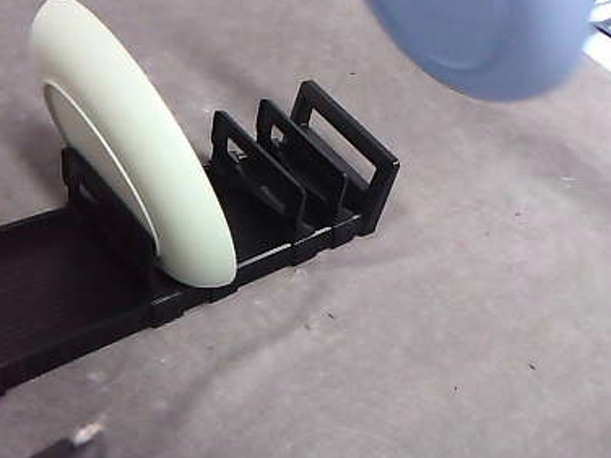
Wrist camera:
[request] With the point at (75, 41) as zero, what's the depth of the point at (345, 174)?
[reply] The gap is 0.19 metres.
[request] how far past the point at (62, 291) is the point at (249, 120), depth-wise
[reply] I'd say 0.19 metres.
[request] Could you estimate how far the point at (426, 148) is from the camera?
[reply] It's roughly 0.75 metres from the lens.
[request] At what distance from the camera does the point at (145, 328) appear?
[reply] I'd estimate 0.51 metres.
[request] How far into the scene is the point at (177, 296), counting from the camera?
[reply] About 0.51 metres from the camera.
